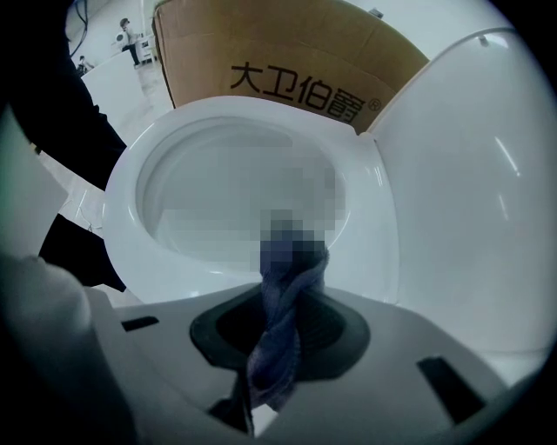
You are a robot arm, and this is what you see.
1. Which of the two, the surface at (305, 106) or the surface at (239, 123), is further from the camera?
the surface at (305, 106)
2. How far are the surface at (360, 188) and the surface at (271, 121) from each other?
199 mm
3. Need depth of the surface at (271, 121) from the camera.
208 mm
4. For the log: distance between the surface at (239, 123) and the surface at (305, 106)?
205 mm
